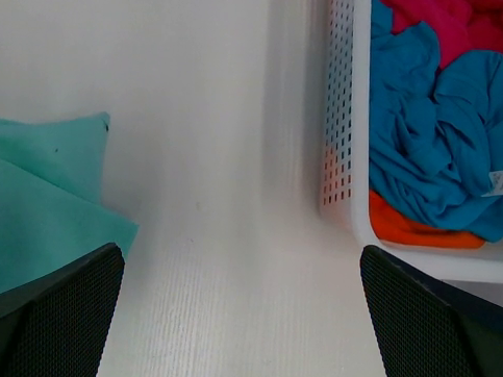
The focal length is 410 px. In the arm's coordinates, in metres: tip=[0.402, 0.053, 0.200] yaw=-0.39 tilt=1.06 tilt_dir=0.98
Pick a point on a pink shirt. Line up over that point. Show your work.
Pink shirt: at (444, 6)
Going straight down, the gripper lands at: (163, 258)
Offset right in the image ≈ 0.249 m
Offset up in the image ≈ 0.242 m
Image right, in the arm's axes = (cos(yaw), sin(yaw)) = (cos(-0.39), sin(-0.39)) = (0.925, -0.380)
Image up, in the arm's axes = (-sin(yaw), cos(yaw)) = (0.380, 0.925)
Move = offset right × image right + offset up × image up = 0.249 × (0.925, -0.380) + 0.242 × (0.380, 0.925) = (0.322, 0.129) m
Goal = tip + move = (0.402, 0.053) + (0.322, 0.129) = (0.724, 0.182) m
Length of the move = √(0.322² + 0.129²) = 0.347 m
Lined up to begin with (within 0.02 m)? 0.347 ≥ 0.02, so no
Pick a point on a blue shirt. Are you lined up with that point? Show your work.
Blue shirt: at (444, 132)
Going straight down, the gripper lands at: (163, 258)
Offset right in the image ≈ 0.220 m
Offset up in the image ≈ 0.108 m
Image right, in the arm's axes = (cos(yaw), sin(yaw)) = (cos(-0.39), sin(-0.39)) = (0.925, -0.380)
Image up, in the arm's axes = (-sin(yaw), cos(yaw)) = (0.380, 0.925)
Move = offset right × image right + offset up × image up = 0.220 × (0.925, -0.380) + 0.108 × (0.380, 0.925) = (0.245, 0.016) m
Goal = tip + move = (0.402, 0.053) + (0.245, 0.016) = (0.647, 0.069) m
Length of the move = √(0.245² + 0.016²) = 0.246 m
Lined up (within 0.02 m)? 0.246 ≥ 0.02, so no
